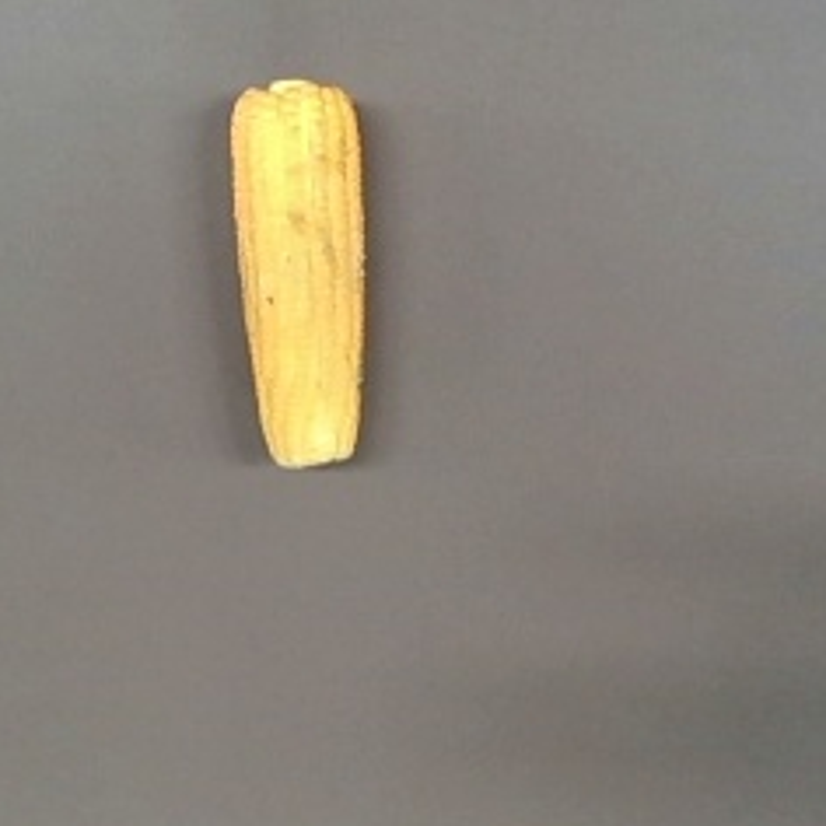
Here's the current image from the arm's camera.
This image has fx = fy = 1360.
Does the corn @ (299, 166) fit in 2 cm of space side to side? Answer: no
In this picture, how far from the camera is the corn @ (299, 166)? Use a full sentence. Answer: From where the picture was taken, the corn @ (299, 166) is about 523 mm away.
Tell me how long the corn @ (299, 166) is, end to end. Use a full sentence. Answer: Measured end to end, the corn @ (299, 166) is approximately 151 mm.
